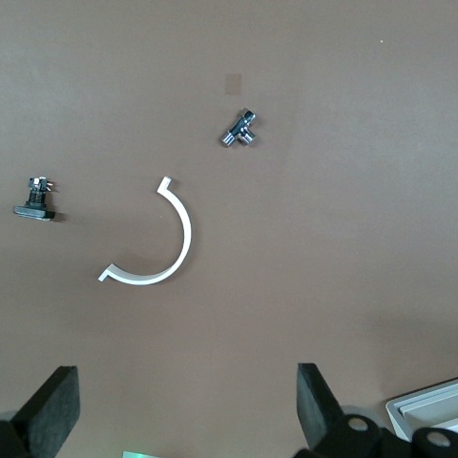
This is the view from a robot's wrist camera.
**Q: in the tool frame, how should the end effector translate to align with the small metal fitting near <240, 133> (cm)? Format: JSON Use signs: + is right and down.**
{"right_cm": 5.0, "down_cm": -17.4}

**How far is the small metal fitting near <240, 133> from me, looking through this camera (cm)? Format: JSON**
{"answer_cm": 53.7}

